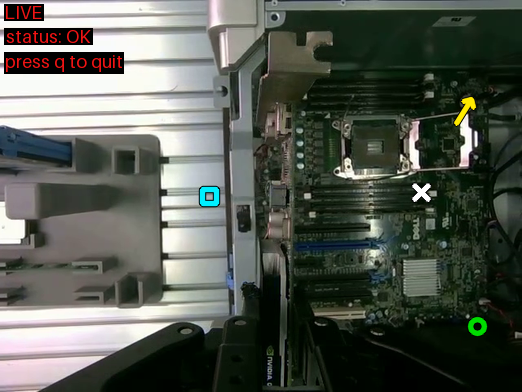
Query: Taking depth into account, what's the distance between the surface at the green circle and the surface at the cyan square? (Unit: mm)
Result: About 358 millimetres.
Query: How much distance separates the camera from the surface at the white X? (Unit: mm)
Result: About 384 millimetres.
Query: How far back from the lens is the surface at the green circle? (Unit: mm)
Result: About 379 millimetres.
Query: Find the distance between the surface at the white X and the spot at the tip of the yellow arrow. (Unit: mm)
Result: About 125 millimetres.
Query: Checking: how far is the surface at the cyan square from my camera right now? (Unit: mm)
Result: About 401 millimetres.
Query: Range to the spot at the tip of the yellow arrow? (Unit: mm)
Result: About 380 millimetres.
